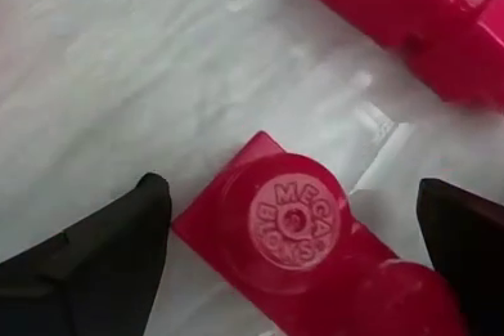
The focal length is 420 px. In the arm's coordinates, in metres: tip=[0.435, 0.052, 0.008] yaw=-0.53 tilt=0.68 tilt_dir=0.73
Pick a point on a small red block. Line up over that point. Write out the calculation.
Small red block: at (293, 223)
Where the gripper would land: (295, 204)
Error right in the image ~ -0.009 m
Error up in the image ~ -0.006 m
Image right, in the arm's axes = (cos(yaw), sin(yaw)) = (cos(-0.53), sin(-0.53)) = (0.863, -0.506)
Image up, in the arm's axes = (-sin(yaw), cos(yaw)) = (0.506, 0.863)
Move = error right * image right + error up * image up = -0.009 * (0.863, -0.506) + (-0.006) * (0.506, 0.863) = (-0.011, -0.001) m
New position = tip + move = (0.435, 0.052) + (-0.011, -0.001) = (0.424, 0.051) m
Distance to move = sqrt((-0.011)**2 + (-0.001)**2) = 0.011 m
Lined up before moving (within 0.02 m)? 0.011 < 0.02, so yes
